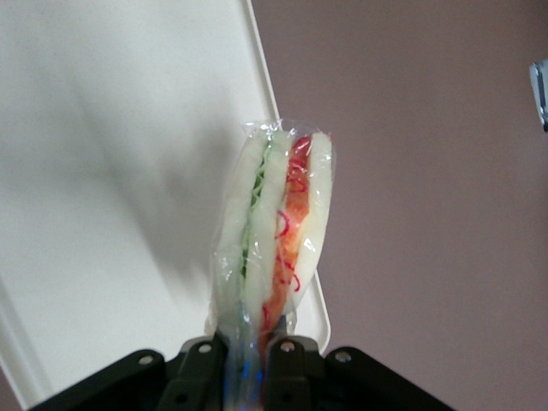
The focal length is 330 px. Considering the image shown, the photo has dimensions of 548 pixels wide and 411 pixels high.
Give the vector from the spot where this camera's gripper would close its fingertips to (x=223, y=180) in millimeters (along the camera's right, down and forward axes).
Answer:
(-39, -76, 140)

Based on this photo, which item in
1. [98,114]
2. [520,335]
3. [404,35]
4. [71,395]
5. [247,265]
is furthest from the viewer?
[520,335]

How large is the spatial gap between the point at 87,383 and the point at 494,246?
17.50 inches

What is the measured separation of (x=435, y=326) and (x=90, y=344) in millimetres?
370

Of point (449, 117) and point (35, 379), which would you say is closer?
point (35, 379)

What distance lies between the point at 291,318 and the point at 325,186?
2.25 inches

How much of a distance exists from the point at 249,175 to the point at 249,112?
16.9 cm

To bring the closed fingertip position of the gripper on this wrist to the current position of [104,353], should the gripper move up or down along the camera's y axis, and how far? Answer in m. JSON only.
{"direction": "down", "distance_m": 0.076}

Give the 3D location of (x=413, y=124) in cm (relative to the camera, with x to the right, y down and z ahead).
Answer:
(14.1, -8.5, 34.3)

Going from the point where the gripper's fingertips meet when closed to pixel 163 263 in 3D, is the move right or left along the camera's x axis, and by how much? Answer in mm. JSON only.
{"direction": "left", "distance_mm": 91}

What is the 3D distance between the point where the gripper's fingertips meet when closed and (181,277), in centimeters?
16.2

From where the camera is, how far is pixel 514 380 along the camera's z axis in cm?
44.8

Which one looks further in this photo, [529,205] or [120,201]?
[529,205]

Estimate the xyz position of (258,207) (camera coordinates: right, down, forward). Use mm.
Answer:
(-8, 1, 131)

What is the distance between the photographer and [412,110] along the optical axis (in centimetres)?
34.1

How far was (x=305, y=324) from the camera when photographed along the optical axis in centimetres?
33.9

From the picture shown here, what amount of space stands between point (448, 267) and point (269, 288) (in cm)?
33.8

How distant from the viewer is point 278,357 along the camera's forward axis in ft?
0.33

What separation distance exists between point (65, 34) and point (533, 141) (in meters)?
0.49

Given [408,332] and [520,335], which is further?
[520,335]

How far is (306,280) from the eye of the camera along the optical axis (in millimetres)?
131

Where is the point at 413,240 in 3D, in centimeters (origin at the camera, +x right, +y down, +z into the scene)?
(15.1, 3.8, 36.6)

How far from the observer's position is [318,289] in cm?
32.9

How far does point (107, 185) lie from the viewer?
270mm

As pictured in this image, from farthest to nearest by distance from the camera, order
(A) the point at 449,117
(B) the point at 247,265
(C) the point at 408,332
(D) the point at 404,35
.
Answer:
(C) the point at 408,332
(A) the point at 449,117
(D) the point at 404,35
(B) the point at 247,265

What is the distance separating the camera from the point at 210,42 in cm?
27.6

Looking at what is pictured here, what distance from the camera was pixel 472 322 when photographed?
410 mm
